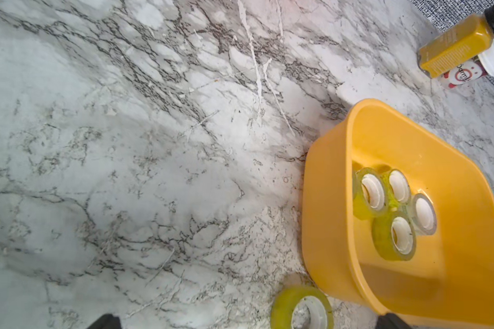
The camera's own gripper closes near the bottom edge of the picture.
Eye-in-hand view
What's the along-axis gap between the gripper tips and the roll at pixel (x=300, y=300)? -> 7.1 centimetres
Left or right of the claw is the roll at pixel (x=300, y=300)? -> right
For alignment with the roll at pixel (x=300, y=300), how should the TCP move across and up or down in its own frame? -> right: 4.1 centimetres, down: 7.4 centimetres
